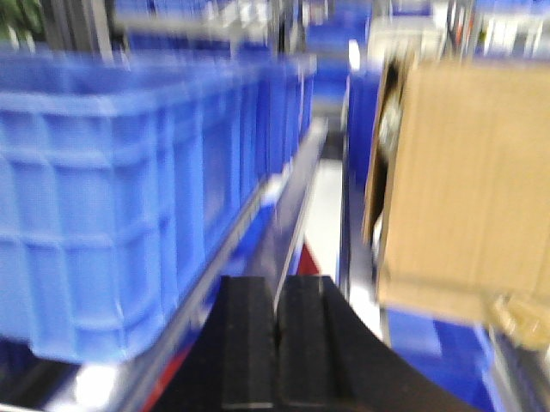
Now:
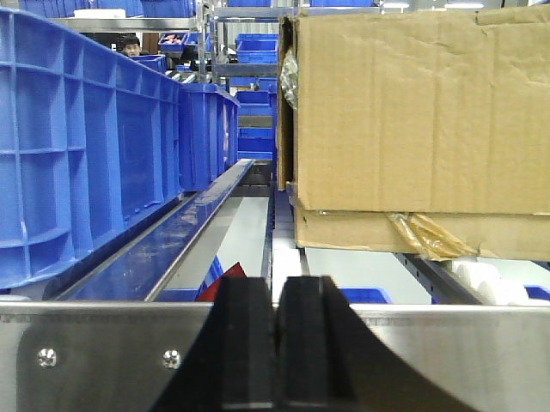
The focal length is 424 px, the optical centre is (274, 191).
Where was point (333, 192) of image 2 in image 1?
[424, 258]
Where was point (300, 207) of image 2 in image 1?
[385, 265]
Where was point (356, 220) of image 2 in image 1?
[445, 286]
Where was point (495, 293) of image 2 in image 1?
out of view
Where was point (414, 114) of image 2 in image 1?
[533, 191]
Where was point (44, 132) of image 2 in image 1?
[137, 211]
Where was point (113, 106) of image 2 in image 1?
[199, 146]
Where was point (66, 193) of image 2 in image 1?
[156, 259]
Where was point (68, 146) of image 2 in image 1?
[158, 212]
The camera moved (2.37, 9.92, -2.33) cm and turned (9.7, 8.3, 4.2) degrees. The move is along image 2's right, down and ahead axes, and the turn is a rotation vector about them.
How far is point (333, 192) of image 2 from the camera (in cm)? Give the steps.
In image 1: (424, 258)
Lens distortion: small
With the camera's turn undone = (424, 258) rotated by (-9.7, -8.3, -4.2) degrees = (369, 321)
Disparity in y = 321 - 192 = 129 px
Pixels from centre = 321 - 191 = 130 px
Depth = (focal length · move down - pixels from centre · move ahead) / disparity = (424 · 9.92 - 130 · (-2.33)) / 129 = (4206.08 - (-302.9)) / 129 = 4508.98 / 129 = 35.0 cm
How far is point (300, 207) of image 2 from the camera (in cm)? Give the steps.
In image 1: (385, 265)
Lens distortion: small
With the camera's turn undone = (385, 265) rotated by (-9.7, -8.3, -4.2) degrees = (332, 332)
Disparity in y = 332 - 207 = 125 px
Pixels from centre = 332 - 191 = 141 px
Depth = (focal length · move down - pixels from centre · move ahead) / disparity = (424 · 9.92 - 141 · (-2.33)) / 125 = (4206.08 - (-328.53)) / 125 = 4534.61 / 125 = 36.3 cm
